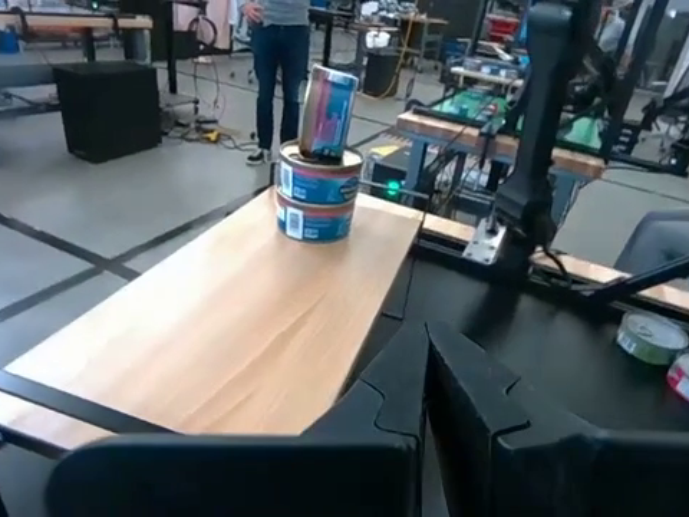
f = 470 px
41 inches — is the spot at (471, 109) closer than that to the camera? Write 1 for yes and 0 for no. 0
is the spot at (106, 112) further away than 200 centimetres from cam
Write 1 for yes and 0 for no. 1
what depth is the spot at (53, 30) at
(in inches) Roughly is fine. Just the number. 128
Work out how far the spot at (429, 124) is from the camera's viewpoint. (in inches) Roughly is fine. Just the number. 71
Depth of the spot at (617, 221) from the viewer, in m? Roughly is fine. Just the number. 3.04
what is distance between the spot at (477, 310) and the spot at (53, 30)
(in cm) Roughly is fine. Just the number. 370
